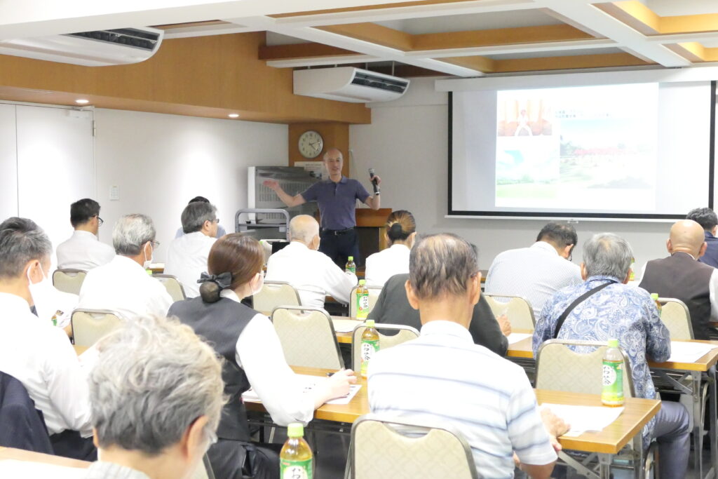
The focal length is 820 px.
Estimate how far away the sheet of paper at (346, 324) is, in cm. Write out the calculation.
Edge pixels: (332, 322), (363, 324)
True size ≈ 17.5 cm
Size in the image = √((363 − 332)² + (324 − 322)²) = 31 px
Distance = focal length × true size ÷ size in the image = 820 × 17.5 ÷ 31 = 462.9 cm
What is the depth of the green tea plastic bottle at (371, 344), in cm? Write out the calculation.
Edge pixels: (369, 319), (365, 377)
True size ≈ 24.1 cm
Size in the image = √((369 − 365)² + (377 − 319)²) = 58 px
Distance = focal length × true size ÷ size in the image = 820 × 24.1 ÷ 58 = 340.7 cm
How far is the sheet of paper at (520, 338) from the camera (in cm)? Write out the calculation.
Edge pixels: (507, 340), (532, 333)
True size ≈ 12.9 cm
Size in the image = √((532 − 507)² + (340 − 333)²) = 26 px
Distance = focal length × true size ÷ size in the image = 820 × 12.9 ÷ 26 = 406.8 cm
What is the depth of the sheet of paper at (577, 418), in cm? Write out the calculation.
Edge pixels: (540, 405), (624, 409)
True size ≈ 27.9 cm
Size in the image = √((624 − 540)² + (409 − 405)²) = 84 px
Distance = focal length × true size ÷ size in the image = 820 × 27.9 ÷ 84 = 272.4 cm
